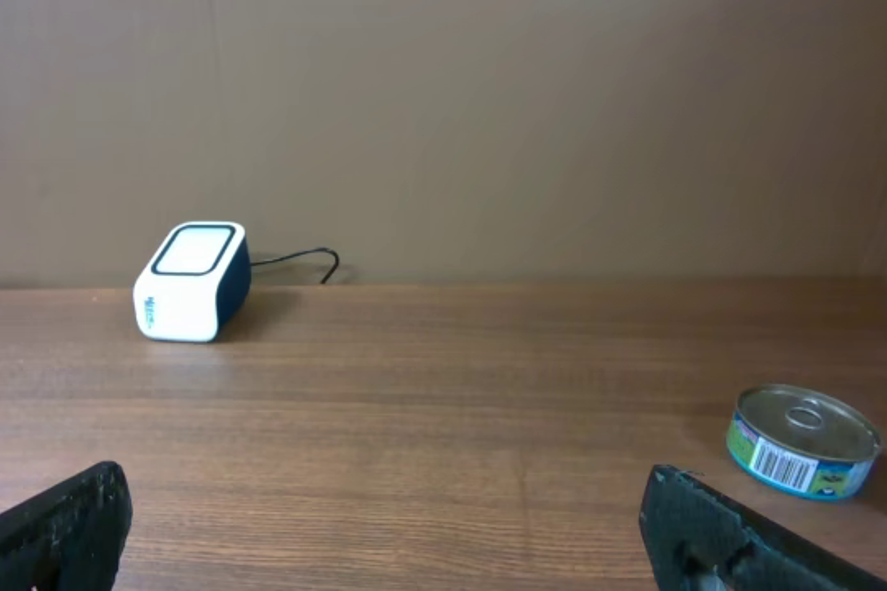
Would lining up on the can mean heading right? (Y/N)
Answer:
Y
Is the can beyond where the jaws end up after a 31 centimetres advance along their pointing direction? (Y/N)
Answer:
N
